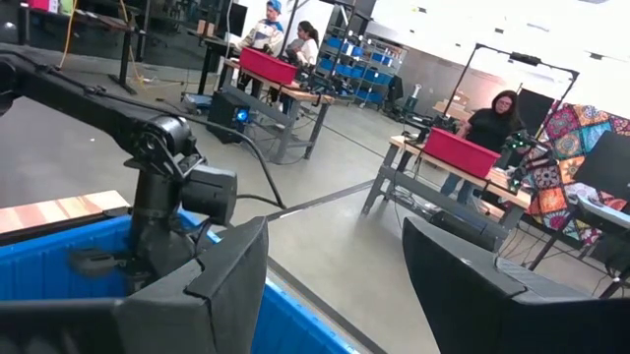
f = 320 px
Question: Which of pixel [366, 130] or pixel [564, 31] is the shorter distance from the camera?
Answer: Comparing pixel [366, 130] with pixel [564, 31], the nearer to the camera is pixel [564, 31].

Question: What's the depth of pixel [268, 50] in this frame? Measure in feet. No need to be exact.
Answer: The depth of pixel [268, 50] is 12 ft.

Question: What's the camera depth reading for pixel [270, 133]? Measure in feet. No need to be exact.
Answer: The camera is separated from pixel [270, 133] by 13 ft.

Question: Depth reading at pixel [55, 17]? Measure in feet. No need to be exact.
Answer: Relative to the camera, pixel [55, 17] sits at a depth of 13 ft.

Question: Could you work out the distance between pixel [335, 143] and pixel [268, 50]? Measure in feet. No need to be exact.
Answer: Taking depth into account, pixel [335, 143] and pixel [268, 50] are 6 ft apart.

